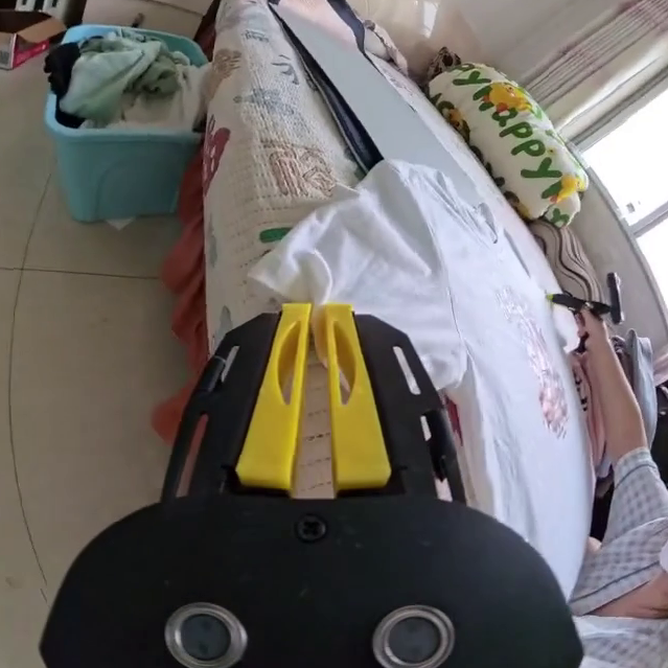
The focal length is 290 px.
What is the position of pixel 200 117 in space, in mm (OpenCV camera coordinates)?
(-283, -453, 471)

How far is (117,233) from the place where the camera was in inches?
21.71

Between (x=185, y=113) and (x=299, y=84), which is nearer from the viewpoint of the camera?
(x=299, y=84)

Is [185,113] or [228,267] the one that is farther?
[185,113]

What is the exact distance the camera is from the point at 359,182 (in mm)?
299

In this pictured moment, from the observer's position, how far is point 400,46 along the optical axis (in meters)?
1.255

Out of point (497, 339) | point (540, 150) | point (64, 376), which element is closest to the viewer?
point (497, 339)

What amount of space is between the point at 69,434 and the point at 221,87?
2.098ft

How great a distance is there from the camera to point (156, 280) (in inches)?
23.26

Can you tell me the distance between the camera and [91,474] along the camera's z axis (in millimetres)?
391

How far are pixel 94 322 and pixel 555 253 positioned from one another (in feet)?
6.442

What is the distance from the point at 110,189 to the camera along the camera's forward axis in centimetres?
44.9

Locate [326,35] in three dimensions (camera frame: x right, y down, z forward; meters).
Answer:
(-0.007, -0.991, 0.654)

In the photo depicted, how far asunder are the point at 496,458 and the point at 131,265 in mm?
736

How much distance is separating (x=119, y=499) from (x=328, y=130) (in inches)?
27.51

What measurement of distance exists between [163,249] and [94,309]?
0.753 feet

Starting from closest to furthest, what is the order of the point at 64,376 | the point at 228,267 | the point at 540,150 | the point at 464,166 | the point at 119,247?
the point at 228,267 < the point at 64,376 < the point at 119,247 < the point at 464,166 < the point at 540,150

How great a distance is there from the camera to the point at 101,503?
38.4 centimetres

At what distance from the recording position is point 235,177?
0.242 meters

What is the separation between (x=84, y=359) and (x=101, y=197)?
342 mm

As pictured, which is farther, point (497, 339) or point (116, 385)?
point (116, 385)

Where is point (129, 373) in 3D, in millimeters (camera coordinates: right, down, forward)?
(-405, 91, 499)

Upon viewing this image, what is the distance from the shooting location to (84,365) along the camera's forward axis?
0.442 meters
